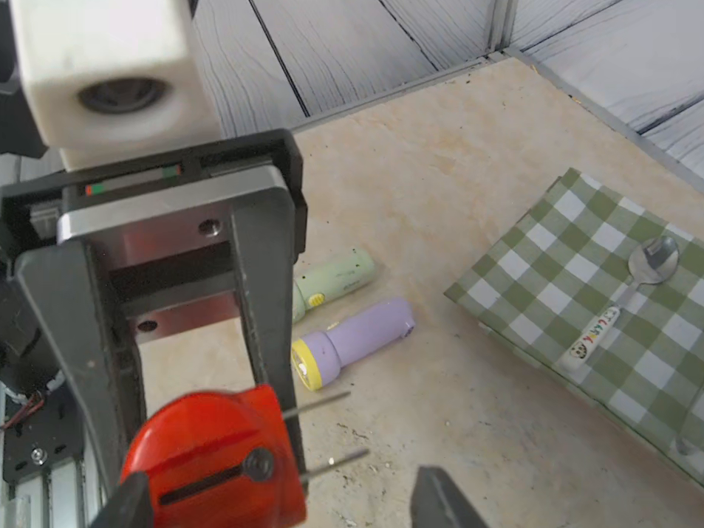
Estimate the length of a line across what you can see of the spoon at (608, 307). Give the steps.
Physical size ≈ 16.0 cm
Edges: (560, 356), (674, 240)
Size in the image = √((674 − 560)² + (356 − 240)²) = 163 px
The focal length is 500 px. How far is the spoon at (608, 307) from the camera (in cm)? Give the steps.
Depth = focal length × physical size / size in the image = 500 × 16.0 / 163 = 49.1 cm
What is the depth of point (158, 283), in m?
0.179
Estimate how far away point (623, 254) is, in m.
0.497
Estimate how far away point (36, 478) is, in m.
0.443
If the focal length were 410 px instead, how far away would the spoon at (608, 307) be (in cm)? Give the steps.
Depth = focal length × physical size / size in the image = 410 × 16.0 / 163 = 40.2 cm
